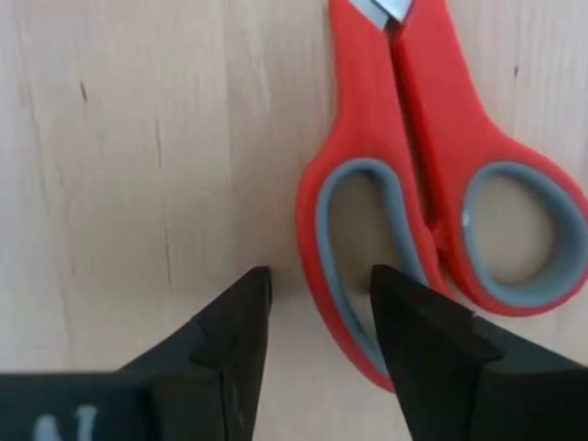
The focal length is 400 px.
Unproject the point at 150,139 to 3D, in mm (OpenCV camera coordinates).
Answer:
(-35, -20, 96)

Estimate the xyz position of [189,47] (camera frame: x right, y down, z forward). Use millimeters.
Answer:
(-24, -40, 92)

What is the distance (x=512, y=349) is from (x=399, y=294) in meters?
0.027

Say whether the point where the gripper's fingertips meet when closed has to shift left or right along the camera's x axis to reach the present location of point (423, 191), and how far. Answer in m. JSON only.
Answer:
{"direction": "right", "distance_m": 0.025}

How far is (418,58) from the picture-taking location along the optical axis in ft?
0.302

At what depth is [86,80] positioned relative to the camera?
0.301 feet

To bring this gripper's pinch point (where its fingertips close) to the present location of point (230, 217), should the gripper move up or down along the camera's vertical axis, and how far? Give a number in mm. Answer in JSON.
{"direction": "up", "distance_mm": 20}

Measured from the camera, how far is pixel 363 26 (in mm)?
90

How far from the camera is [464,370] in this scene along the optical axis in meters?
0.064

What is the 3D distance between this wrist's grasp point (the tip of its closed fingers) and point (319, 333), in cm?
1.3

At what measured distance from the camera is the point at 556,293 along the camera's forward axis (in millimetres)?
110

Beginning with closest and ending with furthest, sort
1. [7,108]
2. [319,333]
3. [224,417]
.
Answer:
[224,417] → [7,108] → [319,333]

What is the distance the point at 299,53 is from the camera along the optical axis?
0.310 feet

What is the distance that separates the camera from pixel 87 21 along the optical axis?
8.9 centimetres

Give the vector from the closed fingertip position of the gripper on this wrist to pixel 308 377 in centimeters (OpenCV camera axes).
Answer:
(-0.4, 2.7, 0.7)

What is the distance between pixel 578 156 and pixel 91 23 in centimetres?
12.6

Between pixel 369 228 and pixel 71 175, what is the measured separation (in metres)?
0.076

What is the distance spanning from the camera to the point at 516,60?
9.9cm

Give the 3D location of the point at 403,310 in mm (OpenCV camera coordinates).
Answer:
(23, 19, 86)

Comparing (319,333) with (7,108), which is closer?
(7,108)

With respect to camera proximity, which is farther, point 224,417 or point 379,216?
point 379,216

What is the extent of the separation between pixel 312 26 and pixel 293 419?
108mm

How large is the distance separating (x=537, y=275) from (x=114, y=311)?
0.116 m

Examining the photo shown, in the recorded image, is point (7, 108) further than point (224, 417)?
Yes

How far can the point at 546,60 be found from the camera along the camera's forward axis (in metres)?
0.100

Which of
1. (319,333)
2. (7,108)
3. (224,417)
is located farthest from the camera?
(319,333)
